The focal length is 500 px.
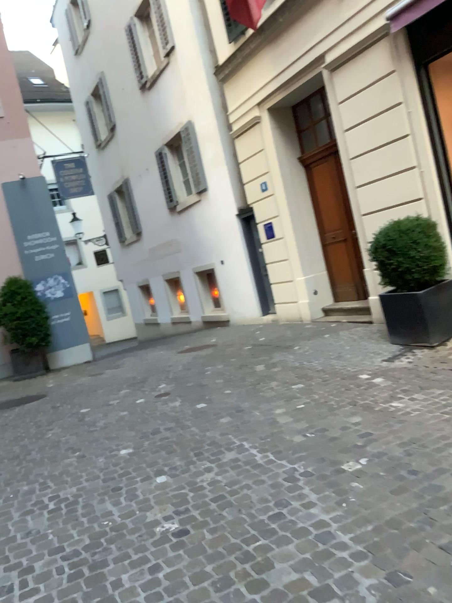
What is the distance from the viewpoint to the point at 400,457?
9.82 feet

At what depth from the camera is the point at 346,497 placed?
2617 mm

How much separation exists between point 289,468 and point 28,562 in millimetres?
1502

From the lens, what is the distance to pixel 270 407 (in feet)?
14.4

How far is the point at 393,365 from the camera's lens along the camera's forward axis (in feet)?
16.3

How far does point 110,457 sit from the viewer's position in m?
3.79

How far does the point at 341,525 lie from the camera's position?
236 centimetres

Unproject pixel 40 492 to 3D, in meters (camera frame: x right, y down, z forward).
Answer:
(-1.23, 1.31, 3.35)

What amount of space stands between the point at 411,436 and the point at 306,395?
1355 millimetres

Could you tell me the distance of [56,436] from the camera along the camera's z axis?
15.3 ft

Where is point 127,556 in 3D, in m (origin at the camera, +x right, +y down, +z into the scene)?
(-0.47, 1.25, 2.42)

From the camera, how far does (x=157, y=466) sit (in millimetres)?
3430

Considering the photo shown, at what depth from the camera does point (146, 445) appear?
12.8 ft

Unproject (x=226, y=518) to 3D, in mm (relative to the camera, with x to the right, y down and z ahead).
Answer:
(6, 1145, 2590)

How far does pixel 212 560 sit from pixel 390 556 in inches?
30.3
